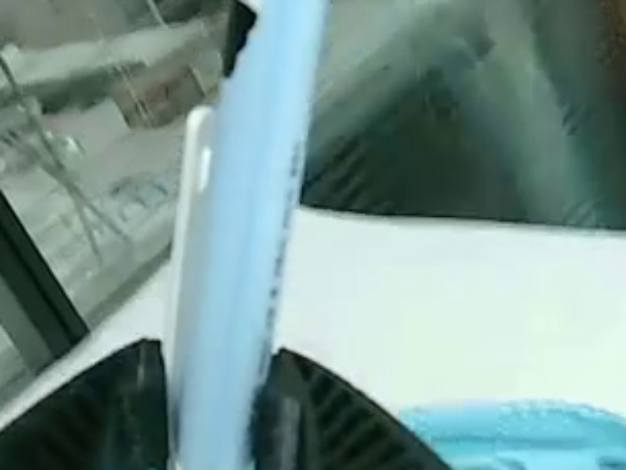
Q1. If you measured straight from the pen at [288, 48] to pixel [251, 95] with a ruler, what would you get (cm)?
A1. 0.7 centimeters

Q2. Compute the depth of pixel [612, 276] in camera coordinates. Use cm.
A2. 51.2 centimeters

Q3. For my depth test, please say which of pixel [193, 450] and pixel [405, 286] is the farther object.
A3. Pixel [405, 286]

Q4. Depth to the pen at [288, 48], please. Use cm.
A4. 10.3 centimeters

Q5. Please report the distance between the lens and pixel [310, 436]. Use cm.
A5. 11.5 centimeters

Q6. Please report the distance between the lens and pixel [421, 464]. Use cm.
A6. 10.8 centimeters

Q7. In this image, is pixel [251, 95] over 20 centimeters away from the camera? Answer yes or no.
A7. No

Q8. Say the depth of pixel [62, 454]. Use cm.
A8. 10.7 centimeters

